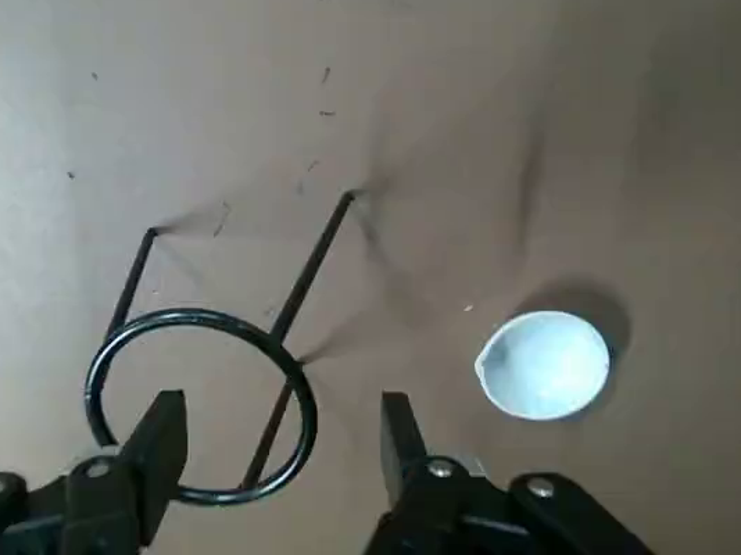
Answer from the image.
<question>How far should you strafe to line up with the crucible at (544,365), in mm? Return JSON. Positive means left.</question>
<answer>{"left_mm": -135}</answer>
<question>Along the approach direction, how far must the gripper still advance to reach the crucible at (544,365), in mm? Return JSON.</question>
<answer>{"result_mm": 136}</answer>
